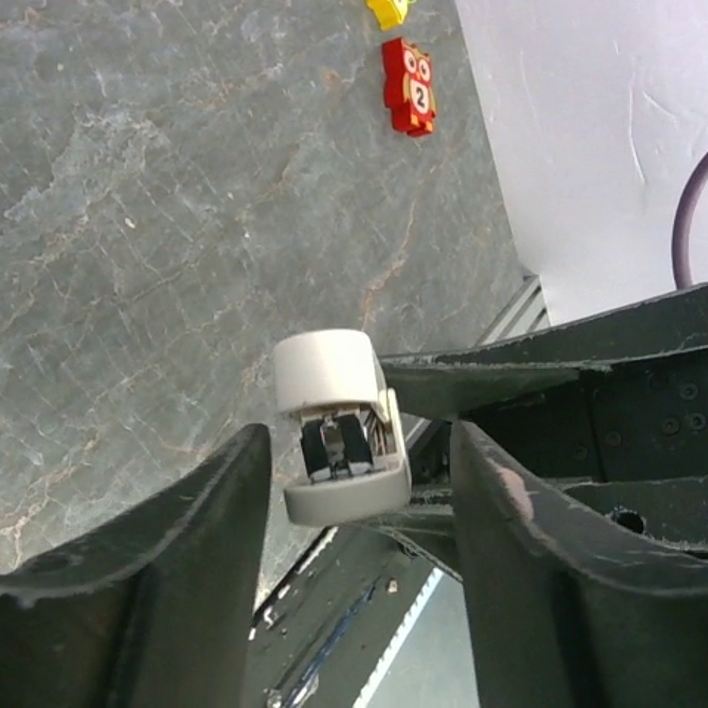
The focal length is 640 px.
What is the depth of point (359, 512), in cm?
13.6
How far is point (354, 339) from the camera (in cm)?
13.7
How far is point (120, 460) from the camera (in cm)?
30.3
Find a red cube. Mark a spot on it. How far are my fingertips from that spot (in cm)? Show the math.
Where the fingertips would meet: at (357, 436), depth: about 14.9 cm
Red cube: at (409, 86), depth: about 50.9 cm
Forward = object depth - fingertip depth = 50.9 - 14.9 = 36.0 cm
Right of the fingertips: about 3.7 cm
Down from the fingertips: about -23.5 cm
Distance = sqrt(forward^2 + right^2 + down^2) = sqrt(36.0^2 + 3.7^2 + (-23.5)^2) = 43.2 cm
